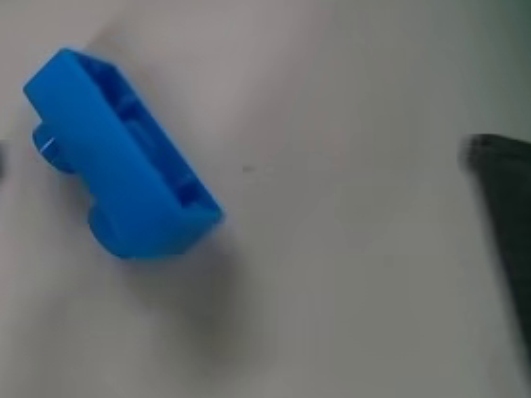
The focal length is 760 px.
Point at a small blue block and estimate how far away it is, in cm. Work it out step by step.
Pixel: (100, 134)
Edge pixels: (43, 67), (180, 253)
Size in pixels = sqrt((180 - 43)**2 + (253 - 67)**2) = 231 px
Actual size ~ 3.4 cm
Depth = focal length * actual size / size in pixels = 760 * 3.4 / 231 = 11.2 cm
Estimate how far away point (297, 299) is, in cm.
11.6
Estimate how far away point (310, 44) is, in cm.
13.7
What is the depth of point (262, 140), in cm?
12.8
